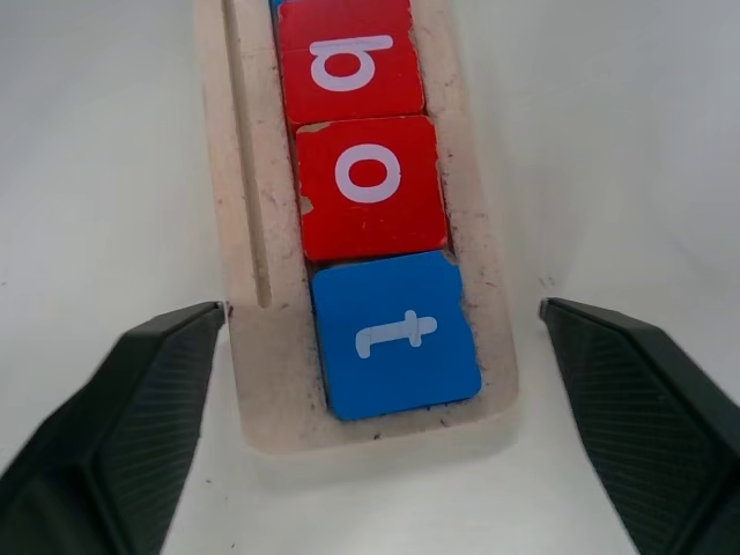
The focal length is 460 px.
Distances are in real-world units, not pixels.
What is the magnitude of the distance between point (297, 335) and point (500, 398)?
0.047 meters

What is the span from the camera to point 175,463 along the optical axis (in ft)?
0.244

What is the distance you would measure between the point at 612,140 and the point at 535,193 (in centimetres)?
2.6

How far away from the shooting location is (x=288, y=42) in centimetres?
11.0

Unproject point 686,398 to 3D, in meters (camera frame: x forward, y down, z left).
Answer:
(0.061, 0.016, -0.043)

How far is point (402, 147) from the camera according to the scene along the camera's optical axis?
10.4 centimetres

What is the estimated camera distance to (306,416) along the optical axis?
0.320 ft

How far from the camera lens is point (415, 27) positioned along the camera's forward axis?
0.115m

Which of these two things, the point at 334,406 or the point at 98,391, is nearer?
the point at 98,391

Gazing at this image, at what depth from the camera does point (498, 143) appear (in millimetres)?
124

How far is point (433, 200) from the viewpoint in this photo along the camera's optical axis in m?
0.102

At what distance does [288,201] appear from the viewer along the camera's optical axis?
0.108 m

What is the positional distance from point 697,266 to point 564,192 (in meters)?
0.039

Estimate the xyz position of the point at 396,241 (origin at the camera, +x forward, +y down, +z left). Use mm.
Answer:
(100, -8, -7)

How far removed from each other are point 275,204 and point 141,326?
43 millimetres

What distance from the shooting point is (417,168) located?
103 millimetres

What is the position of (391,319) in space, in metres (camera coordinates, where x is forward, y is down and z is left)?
(0.097, 0.009, -0.006)

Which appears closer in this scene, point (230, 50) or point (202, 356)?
point (202, 356)

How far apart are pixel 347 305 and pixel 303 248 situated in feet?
0.053

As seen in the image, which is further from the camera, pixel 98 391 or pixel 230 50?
pixel 230 50

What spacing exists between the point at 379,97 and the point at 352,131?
1.1cm
